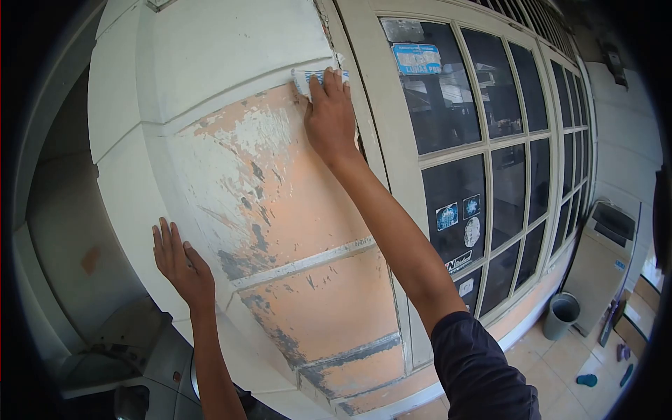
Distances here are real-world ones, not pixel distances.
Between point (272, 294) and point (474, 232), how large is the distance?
1.737 feet

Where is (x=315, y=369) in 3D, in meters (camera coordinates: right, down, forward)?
(-0.080, 0.451, 0.530)

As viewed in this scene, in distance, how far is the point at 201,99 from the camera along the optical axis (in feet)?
0.86

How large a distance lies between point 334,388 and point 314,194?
0.70 meters

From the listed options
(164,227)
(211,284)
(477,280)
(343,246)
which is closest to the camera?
(164,227)

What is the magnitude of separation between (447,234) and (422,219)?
12.1 centimetres

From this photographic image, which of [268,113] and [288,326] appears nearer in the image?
[268,113]

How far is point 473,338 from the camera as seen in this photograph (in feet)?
0.59

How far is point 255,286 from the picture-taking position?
393 millimetres

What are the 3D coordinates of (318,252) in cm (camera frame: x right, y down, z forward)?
(-4.3, 6.3, 39.9)

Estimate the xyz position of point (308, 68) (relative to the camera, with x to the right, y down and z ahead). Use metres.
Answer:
(-0.054, -0.246, 0.285)

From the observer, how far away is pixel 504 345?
0.95 m

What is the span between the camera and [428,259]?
0.841 feet

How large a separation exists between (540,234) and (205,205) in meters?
1.22

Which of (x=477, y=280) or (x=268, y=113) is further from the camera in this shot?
(x=477, y=280)

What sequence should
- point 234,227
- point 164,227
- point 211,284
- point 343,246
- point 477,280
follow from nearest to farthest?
point 164,227
point 211,284
point 234,227
point 343,246
point 477,280

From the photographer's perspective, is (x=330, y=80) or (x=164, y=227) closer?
(x=164, y=227)

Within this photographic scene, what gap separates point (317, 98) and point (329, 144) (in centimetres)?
6.9

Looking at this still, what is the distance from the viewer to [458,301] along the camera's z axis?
23.1cm

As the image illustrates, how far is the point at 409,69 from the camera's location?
33.9cm

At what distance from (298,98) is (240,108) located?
9.5 centimetres

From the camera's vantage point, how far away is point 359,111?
0.34 meters

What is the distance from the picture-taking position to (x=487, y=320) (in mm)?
740
